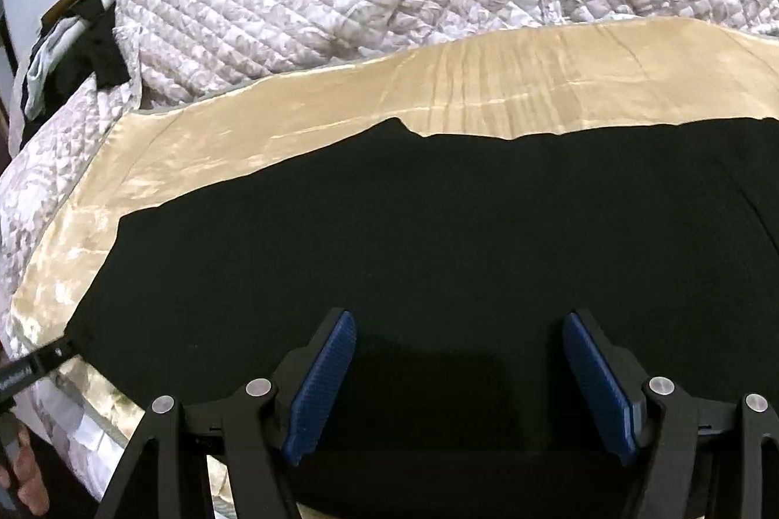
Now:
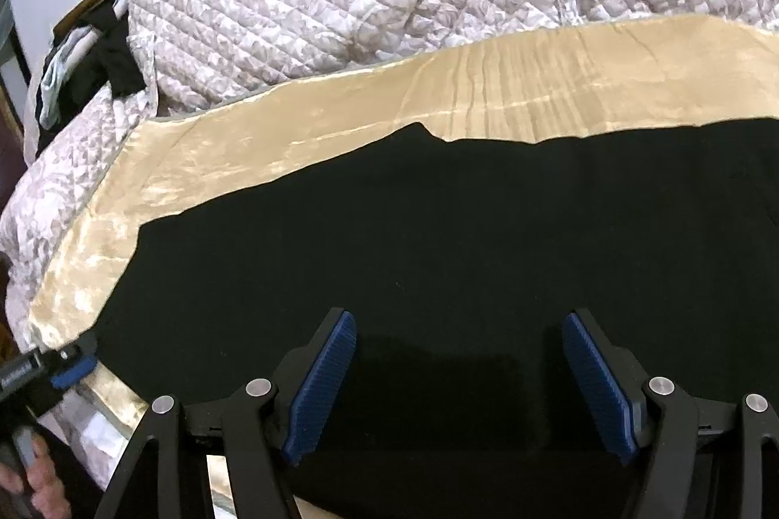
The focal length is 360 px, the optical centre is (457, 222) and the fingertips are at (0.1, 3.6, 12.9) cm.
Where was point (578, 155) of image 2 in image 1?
[555, 152]
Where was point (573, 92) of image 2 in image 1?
[551, 91]
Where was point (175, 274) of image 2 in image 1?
[154, 266]
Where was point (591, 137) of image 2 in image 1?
[567, 134]
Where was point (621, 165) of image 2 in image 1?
[599, 162]
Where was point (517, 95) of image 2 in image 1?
[495, 92]
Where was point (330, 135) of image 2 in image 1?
[308, 129]
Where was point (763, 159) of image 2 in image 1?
[743, 158]
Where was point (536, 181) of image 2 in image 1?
[510, 176]
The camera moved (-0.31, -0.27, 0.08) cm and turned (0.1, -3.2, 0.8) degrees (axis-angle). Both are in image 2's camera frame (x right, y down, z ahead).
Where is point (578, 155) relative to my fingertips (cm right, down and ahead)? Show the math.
Same point in image 1: (555, 152)
Lens distortion: small
Corrected for the turn = (555, 152) rotated by (-0.1, 3.2, -0.8) degrees = (576, 150)
Disparity in y = 150 - 155 = -5 px, too small to triangulate
Depth ≈ 18.7 cm
Right of the camera ≈ 6.6 cm
Down from the camera ≈ -3.6 cm
Offset = (right, down, depth) - fingertips = (6.6, -3.6, 18.7) - (0.1, 3.6, 12.9) = (6.5, -7.2, 5.8) cm
Would the fingertips close on that exact spot? no
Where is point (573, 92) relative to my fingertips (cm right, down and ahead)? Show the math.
Same point in image 1: (551, 91)
Lens distortion: small
Corrected for the turn = (551, 91) rotated by (-0.1, 3.2, -0.8) degrees = (571, 88)
Disparity in y = 88 - 92 = -4 px, too small to triangulate
Depth ≈ 25.9 cm
Right of the camera ≈ 9.1 cm
Down from the camera ≈ -10.1 cm
Offset = (right, down, depth) - fingertips = (9.1, -10.1, 25.9) - (0.1, 3.6, 12.9) = (9.0, -13.7, 13.0) cm
Would the fingertips close on that exact spot? no
